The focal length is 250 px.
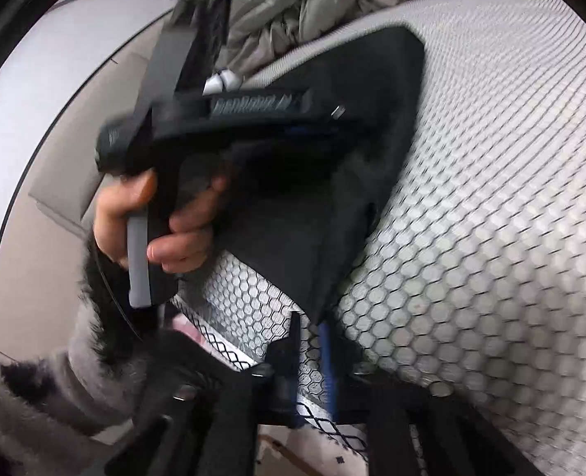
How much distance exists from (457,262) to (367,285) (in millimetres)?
47

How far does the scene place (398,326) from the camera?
0.10 m

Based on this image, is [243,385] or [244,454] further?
[243,385]

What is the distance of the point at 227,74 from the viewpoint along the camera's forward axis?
80.6 centimetres

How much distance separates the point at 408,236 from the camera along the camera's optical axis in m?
0.12

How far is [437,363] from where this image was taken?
78mm

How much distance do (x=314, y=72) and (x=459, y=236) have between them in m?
0.25

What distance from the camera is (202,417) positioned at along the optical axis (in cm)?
5.9

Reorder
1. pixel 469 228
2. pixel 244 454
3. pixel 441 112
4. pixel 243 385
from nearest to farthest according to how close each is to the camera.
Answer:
1. pixel 244 454
2. pixel 243 385
3. pixel 469 228
4. pixel 441 112

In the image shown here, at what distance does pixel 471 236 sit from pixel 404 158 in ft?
0.24

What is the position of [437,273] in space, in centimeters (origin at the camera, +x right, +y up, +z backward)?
(6.4, -1.5, -9.8)

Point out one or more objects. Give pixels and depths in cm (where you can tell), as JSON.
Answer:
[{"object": "beige padded headboard", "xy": [63, 167]}, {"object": "pants", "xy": [339, 221]}, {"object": "bed", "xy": [503, 221], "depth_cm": 8.5}, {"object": "grey duvet", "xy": [297, 12]}]

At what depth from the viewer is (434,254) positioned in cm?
10.4

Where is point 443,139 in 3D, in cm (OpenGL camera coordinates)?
(9.5, 6.4, -13.2)

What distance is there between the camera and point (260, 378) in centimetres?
7.5

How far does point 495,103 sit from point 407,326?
162mm

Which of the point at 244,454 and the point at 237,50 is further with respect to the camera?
the point at 237,50

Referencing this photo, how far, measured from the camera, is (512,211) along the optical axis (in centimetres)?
8.3
